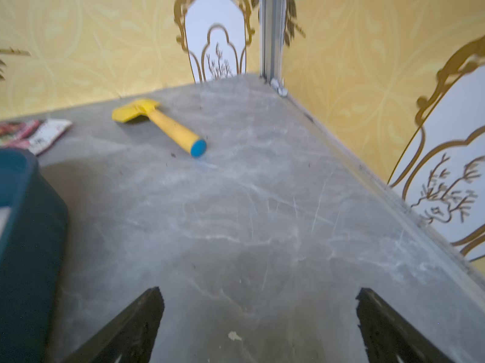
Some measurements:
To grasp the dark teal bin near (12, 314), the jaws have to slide left.
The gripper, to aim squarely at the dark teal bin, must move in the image down.
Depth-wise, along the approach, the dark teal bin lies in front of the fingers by one centimetre.
